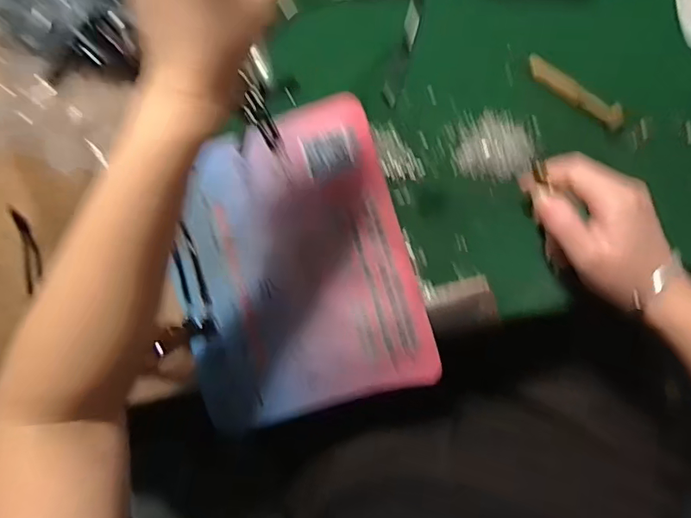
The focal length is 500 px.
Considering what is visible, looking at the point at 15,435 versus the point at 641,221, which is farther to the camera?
the point at 641,221

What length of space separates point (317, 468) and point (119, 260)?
0.324 metres

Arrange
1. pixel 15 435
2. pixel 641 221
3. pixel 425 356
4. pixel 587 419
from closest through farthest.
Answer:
pixel 15 435, pixel 641 221, pixel 425 356, pixel 587 419

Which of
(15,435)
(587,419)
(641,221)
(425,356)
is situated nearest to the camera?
(15,435)

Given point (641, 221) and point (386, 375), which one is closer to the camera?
point (641, 221)

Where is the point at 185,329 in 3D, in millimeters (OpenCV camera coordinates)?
(-139, 60, 429)

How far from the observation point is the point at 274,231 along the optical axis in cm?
41.8

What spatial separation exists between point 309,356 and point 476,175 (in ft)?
0.652

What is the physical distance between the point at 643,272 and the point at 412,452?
281 mm

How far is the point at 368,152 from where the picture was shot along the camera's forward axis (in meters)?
0.408

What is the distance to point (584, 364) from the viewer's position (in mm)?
469

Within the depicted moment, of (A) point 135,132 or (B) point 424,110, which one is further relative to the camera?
(B) point 424,110

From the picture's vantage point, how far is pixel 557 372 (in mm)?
479

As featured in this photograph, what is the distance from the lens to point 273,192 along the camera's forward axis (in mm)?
418

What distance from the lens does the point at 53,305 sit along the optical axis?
261 millimetres

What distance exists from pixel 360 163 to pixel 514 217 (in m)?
0.129

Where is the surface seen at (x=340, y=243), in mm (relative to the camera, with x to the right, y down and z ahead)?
(-5, -13, 413)

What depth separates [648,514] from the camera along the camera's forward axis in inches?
17.03

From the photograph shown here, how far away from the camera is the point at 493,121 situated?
1.309 ft

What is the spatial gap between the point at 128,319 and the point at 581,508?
1.365 ft

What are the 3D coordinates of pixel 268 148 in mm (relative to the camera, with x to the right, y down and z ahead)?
(-65, -93, 418)

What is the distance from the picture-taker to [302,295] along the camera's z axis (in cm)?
41.5

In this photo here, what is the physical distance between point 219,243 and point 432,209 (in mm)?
179
